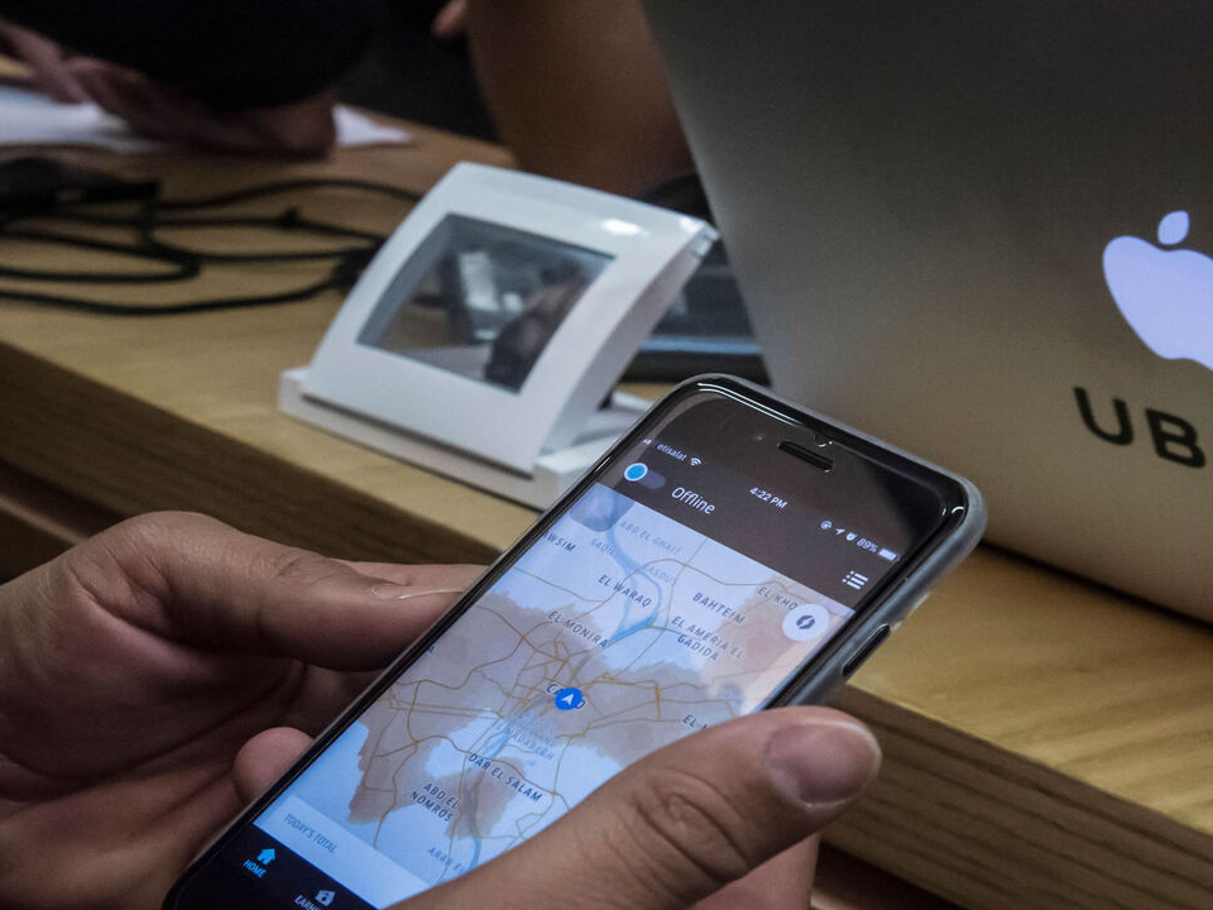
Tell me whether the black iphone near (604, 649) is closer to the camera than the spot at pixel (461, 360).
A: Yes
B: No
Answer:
A: Yes
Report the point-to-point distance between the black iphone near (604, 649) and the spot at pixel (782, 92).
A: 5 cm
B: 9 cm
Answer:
B: 9 cm
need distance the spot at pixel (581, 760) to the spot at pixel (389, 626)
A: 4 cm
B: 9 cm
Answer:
A: 4 cm
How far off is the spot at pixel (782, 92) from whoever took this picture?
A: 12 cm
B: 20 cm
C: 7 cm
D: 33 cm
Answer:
D: 33 cm
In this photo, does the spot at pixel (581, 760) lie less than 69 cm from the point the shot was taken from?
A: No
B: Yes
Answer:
B: Yes
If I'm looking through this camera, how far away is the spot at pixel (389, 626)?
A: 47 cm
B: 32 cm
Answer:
B: 32 cm
